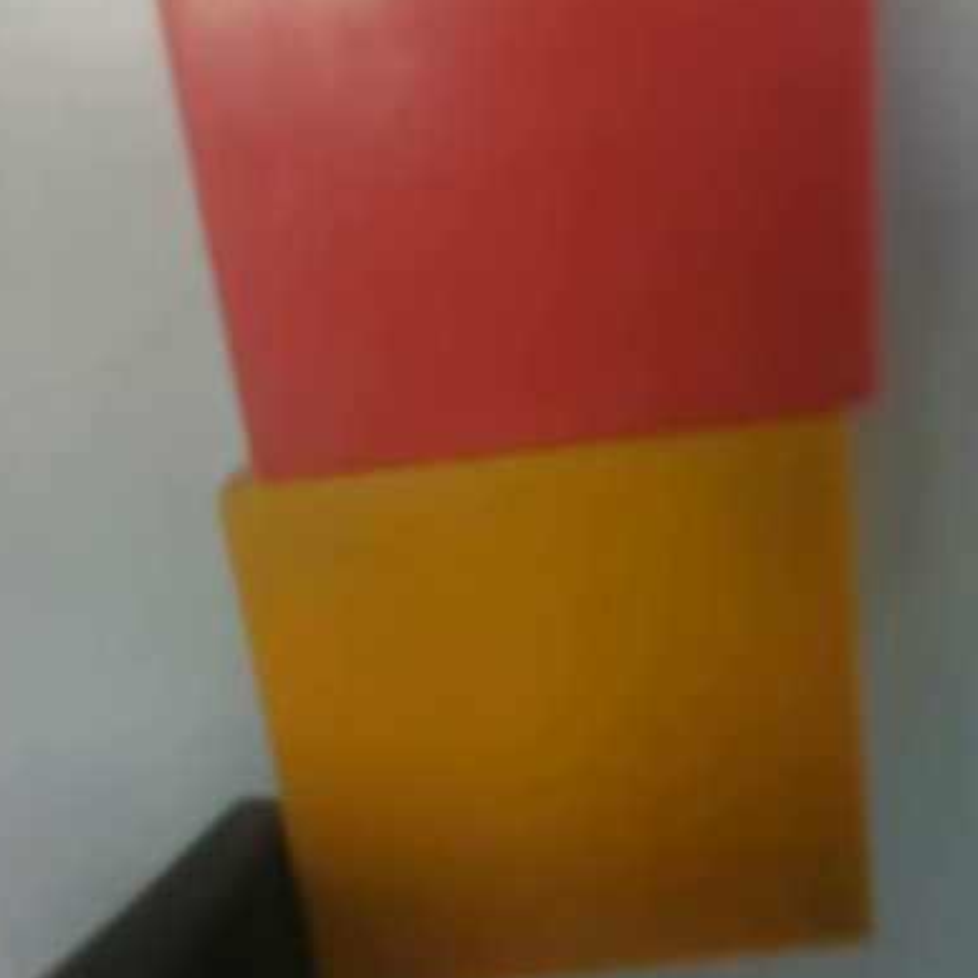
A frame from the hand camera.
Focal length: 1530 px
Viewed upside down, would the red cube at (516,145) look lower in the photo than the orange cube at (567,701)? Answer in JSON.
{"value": "yes"}
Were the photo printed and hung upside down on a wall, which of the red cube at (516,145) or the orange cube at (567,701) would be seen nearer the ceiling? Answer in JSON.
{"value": "the orange cube"}
